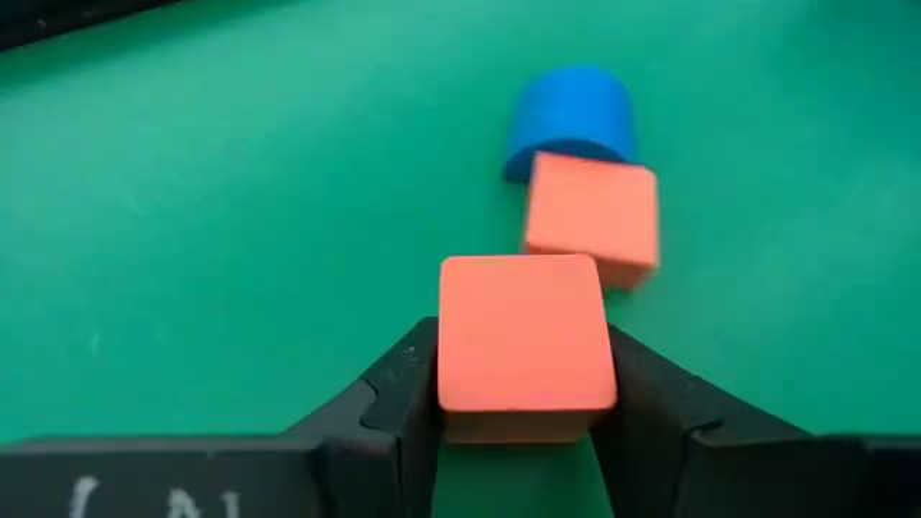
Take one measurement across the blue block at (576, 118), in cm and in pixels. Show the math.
Actual span ≈ 3.5 cm
Edges: (511, 131), (630, 108)
Span in the image = sqrt((630 - 511)^2 + (131 - 108)^2) = 121 px
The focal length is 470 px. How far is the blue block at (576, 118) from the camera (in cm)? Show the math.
Depth = focal length * actual span / span in the image = 470 * 3.5 / 121 = 13.6 cm
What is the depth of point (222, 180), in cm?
13.8
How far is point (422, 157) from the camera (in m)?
0.14
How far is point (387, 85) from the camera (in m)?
0.16
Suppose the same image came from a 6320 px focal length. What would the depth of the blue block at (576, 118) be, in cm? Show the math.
Depth = focal length * actual span / span in the image = 6320 * 3.5 / 121 = 182.8 cm
